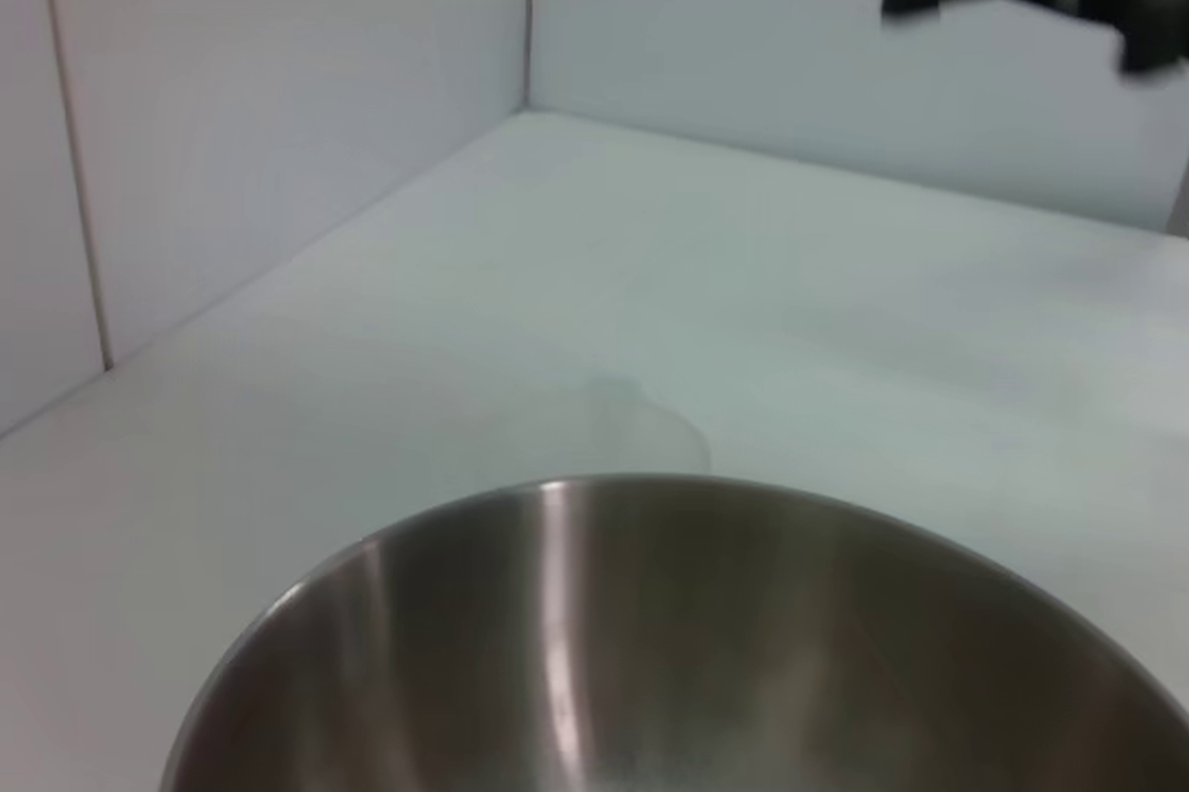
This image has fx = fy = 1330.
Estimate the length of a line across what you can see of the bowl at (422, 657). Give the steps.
Physical span ≈ 21.7 cm
Edge pixels: (188, 717), (1187, 717)
Apparent span = 1187 - 188 = 999 px
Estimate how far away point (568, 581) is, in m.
0.36
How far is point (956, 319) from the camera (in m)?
0.65
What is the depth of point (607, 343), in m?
0.61
